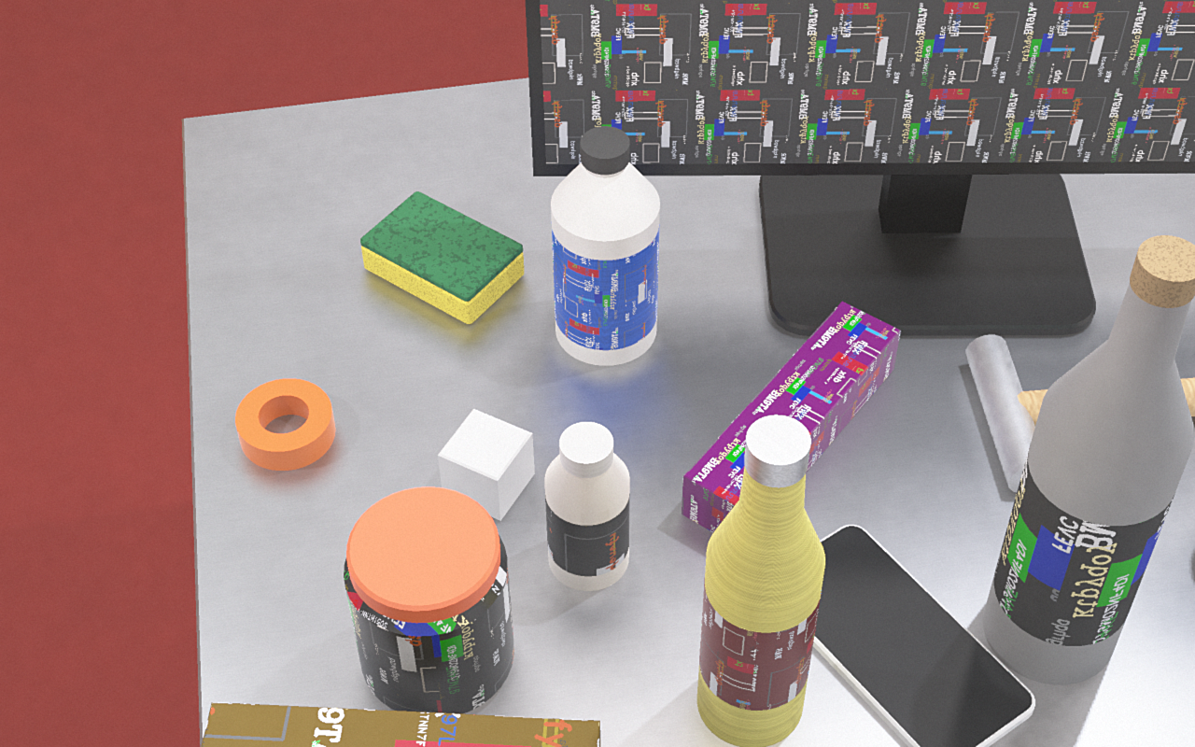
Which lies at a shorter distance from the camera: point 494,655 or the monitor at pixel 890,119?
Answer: Point 494,655
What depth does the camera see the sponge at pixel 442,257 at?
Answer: About 1187mm
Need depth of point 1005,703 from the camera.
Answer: About 977mm
